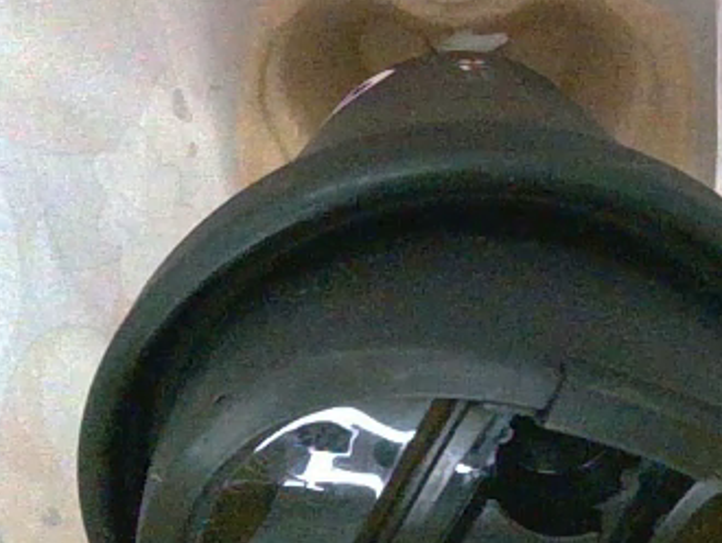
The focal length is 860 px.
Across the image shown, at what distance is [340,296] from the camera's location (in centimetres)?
8.2

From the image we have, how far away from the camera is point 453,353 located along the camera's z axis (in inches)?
2.85

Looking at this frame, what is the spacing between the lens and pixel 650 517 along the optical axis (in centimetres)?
7.7

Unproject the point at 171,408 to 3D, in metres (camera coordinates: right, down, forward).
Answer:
(-0.020, 0.014, 0.092)

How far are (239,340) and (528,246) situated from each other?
3.0cm

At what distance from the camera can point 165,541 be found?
0.08m

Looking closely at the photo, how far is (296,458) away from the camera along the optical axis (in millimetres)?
78

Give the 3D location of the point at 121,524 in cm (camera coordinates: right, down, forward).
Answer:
(-2.8, 3.0, 10.3)

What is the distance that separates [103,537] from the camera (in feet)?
0.34

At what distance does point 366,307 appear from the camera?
80mm

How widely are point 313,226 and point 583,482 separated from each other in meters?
0.04

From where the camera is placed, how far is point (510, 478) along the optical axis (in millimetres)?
77

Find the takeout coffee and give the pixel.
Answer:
(478, 489)

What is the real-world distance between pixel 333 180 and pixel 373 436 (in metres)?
0.03

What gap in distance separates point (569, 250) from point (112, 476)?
5.7cm
